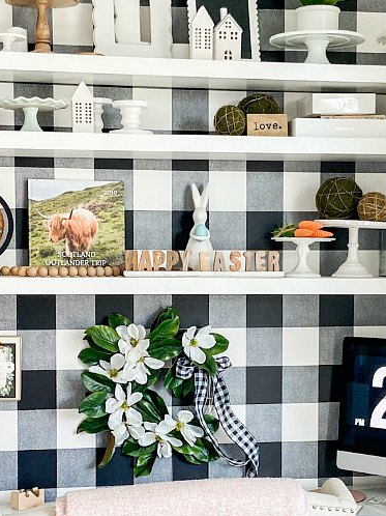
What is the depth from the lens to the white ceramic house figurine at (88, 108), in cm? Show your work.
Edges: (82, 82), (82, 133)
Physical span across the line of sight ≈ 13.8 cm
Span in the image = 133 − 82 = 51 px
Focal length ≈ 1010 px
Depth = focal length × physical span ÷ span in the image = 1010 × 13.8 ÷ 51 = 273.3 cm
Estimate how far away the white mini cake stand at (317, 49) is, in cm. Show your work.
Edges: (269, 42), (364, 40)
Physical span across the line of sight ≈ 26.5 cm
Span in the image = √((364 − 269)² + (42 − 40)²) = 95 px
Depth = focal length × physical span ÷ span in the image = 1010 × 26.5 ÷ 95 = 281.7 cm
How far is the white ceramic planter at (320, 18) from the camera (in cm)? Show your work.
Edges: (295, 17), (339, 17)
Physical span across the line of sight ≈ 12.2 cm
Span in the image = 339 − 295 = 44 px
Depth = focal length × physical span ÷ span in the image = 1010 × 12.2 ÷ 44 = 280.0 cm
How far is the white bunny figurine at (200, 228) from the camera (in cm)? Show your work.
Edges: (194, 183), (194, 270)
Physical span across the line of sight ≈ 24.6 cm
Span in the image = 270 − 183 = 87 px
Depth = focal length × physical span ÷ span in the image = 1010 × 24.6 ÷ 87 = 285.6 cm
